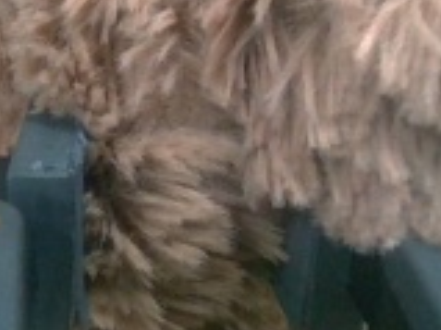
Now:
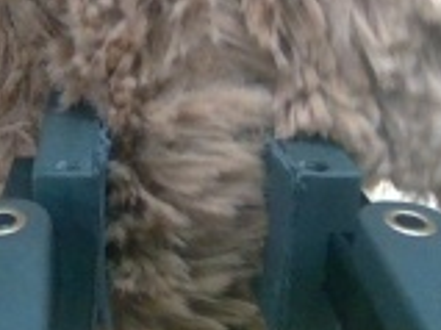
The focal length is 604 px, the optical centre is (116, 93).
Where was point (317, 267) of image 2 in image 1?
on the gripper
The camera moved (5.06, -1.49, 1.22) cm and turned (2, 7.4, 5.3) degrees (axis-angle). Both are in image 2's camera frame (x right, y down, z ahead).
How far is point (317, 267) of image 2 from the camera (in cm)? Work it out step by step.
Match in image 1: it moves with the camera, so can't triangulate
Depth by eye: about 7.9 cm
